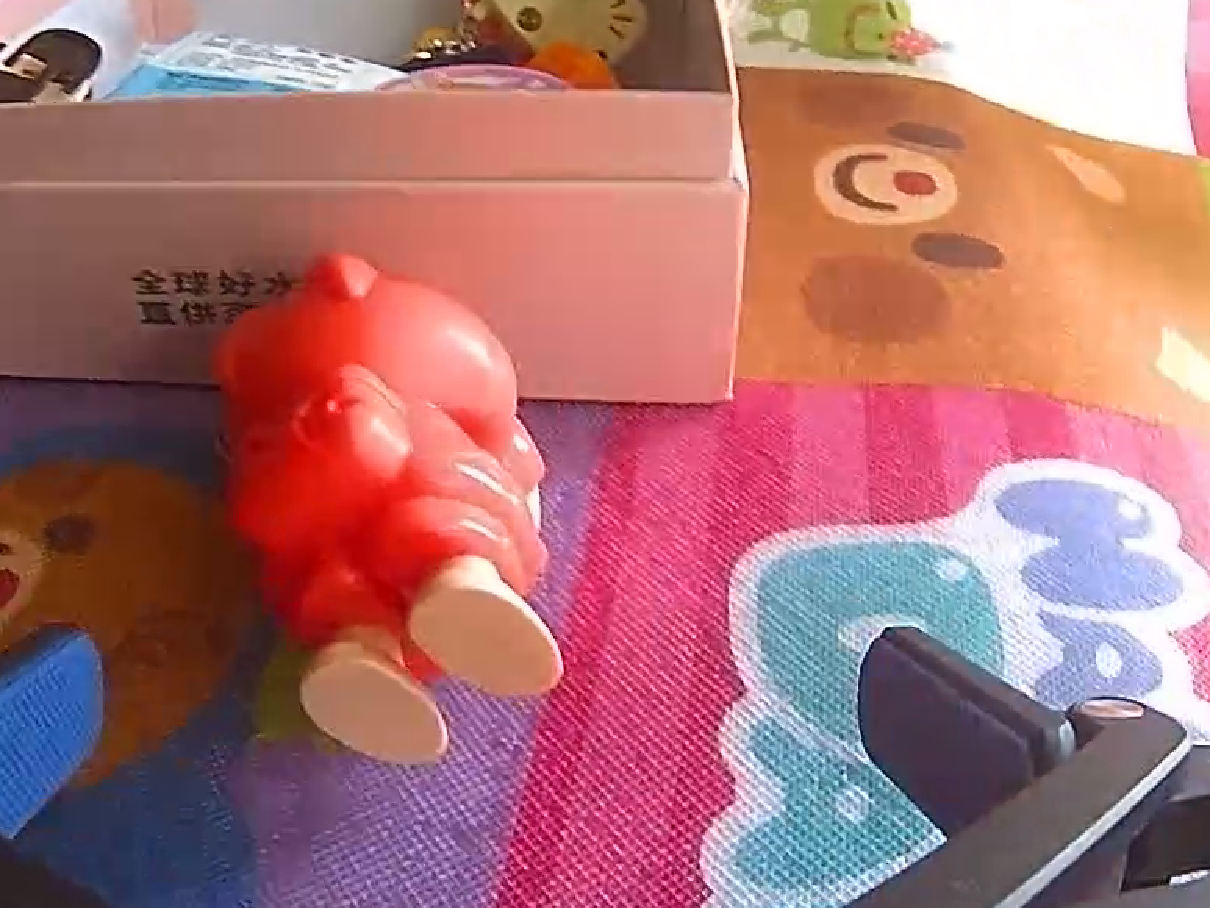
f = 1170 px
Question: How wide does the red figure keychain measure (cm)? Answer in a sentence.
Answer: Side to side, the width of the red figure keychain is about 4.7 cm.

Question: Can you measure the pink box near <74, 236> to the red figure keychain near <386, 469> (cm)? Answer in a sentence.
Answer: Taking depth into account, the pink box near <74, 236> and the red figure keychain near <386, 469> are 11.1 cm apart.

